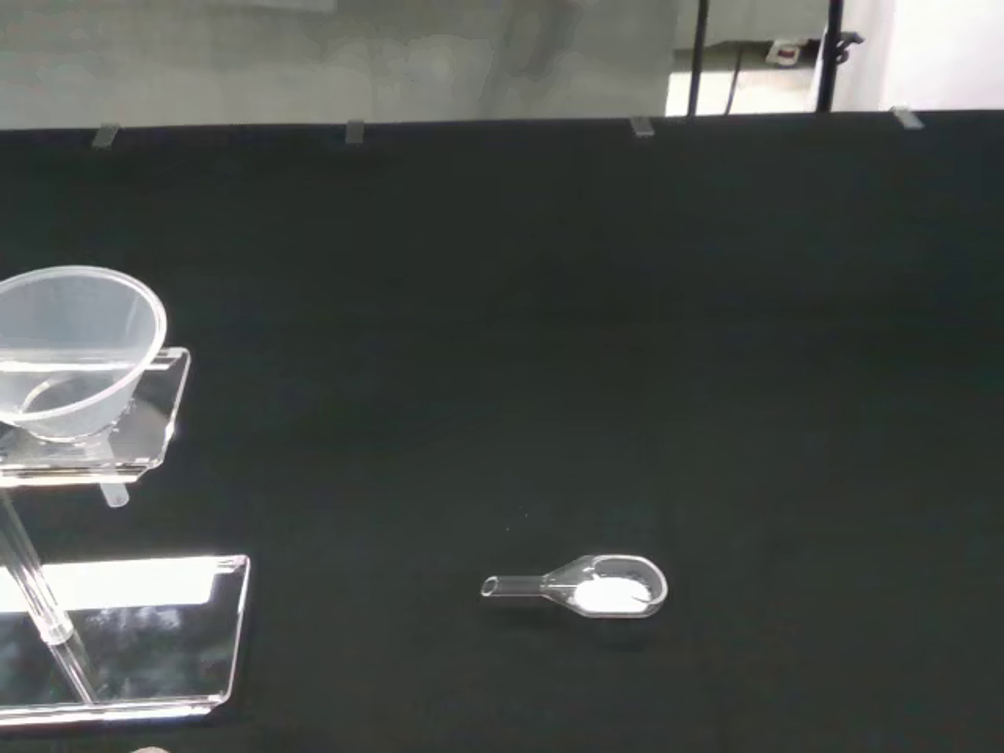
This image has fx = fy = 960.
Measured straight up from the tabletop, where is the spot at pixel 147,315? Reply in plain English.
Relative to the tabletop, the height of the spot at pixel 147,315 is 216 millimetres.
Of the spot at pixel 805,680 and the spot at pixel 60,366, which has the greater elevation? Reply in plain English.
Of the spot at pixel 805,680 and the spot at pixel 60,366, the spot at pixel 60,366 is higher.
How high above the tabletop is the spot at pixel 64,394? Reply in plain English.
Relative to the tabletop, the height of the spot at pixel 64,394 is 180 millimetres.
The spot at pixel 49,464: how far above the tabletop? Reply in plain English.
Measured up from the tabletop, the spot at pixel 49,464 is at 172 millimetres.
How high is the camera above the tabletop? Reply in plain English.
The lens's height over the tabletop is 472 millimetres.
